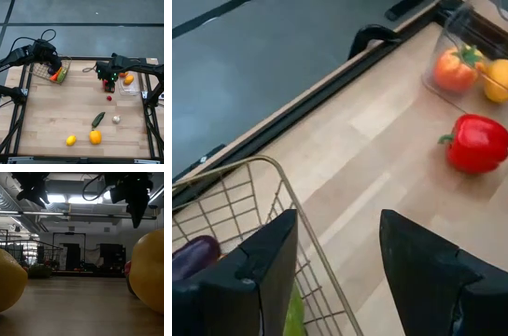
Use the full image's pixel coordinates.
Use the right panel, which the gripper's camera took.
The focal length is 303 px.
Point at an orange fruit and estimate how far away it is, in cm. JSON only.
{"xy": [500, 79], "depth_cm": 50.3}
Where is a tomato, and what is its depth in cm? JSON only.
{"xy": [455, 68], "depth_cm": 49.0}
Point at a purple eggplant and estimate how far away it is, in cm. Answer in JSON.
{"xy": [184, 259], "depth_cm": 32.2}
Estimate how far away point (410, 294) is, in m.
0.077
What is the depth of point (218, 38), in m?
1.725
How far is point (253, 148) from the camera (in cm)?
42.3
